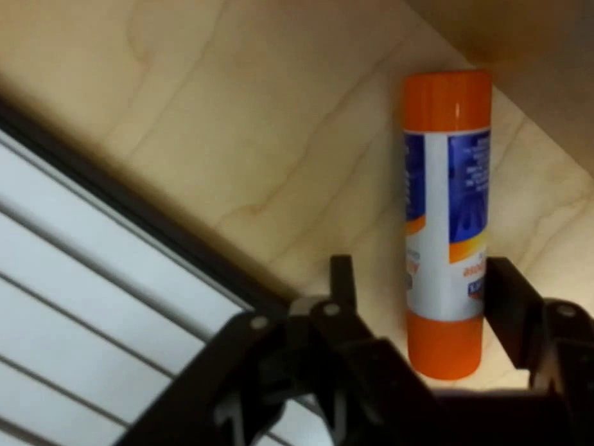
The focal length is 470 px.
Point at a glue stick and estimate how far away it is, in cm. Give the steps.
Location: (447, 218)
Endpoints: (406, 224), (487, 226)
Size in pixels = sqrt((487 - 406)^2 + (226 - 224)^2) = 81 px
Actual size: about 2.6 cm
Depth = focal length * actual size / size in pixels = 470 * 2.6 / 81 = 15.1 cm
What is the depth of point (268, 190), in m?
0.159
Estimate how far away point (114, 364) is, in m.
0.158
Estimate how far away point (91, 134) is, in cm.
14.8
